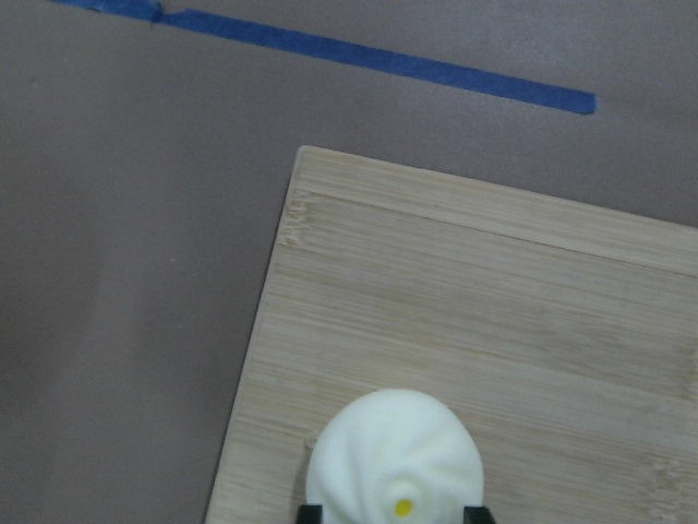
- How far are the surface at (520, 74) and the surface at (103, 417) from each other?
a: 226 mm
b: 461 mm
- a
- How far are the surface at (185, 219) and the surface at (614, 472) from each other?
a: 89 mm
b: 193 mm
c: 19 mm
d: 41 mm
- b
- How far are the surface at (613, 261) and the surface at (448, 210) from each other?
a: 66 mm
b: 16 mm
c: 26 mm
d: 41 mm
- a
- the depth at the surface at (613, 261)?
a: 194 mm
b: 287 mm
c: 424 mm
d: 132 mm
- a
- Please report the distance between the lens and the surface at (614, 472).
a: 111 mm
b: 184 mm
- b
- distance camera the surface at (103, 417)
a: 203 mm
b: 411 mm
c: 834 mm
d: 1691 mm
- a
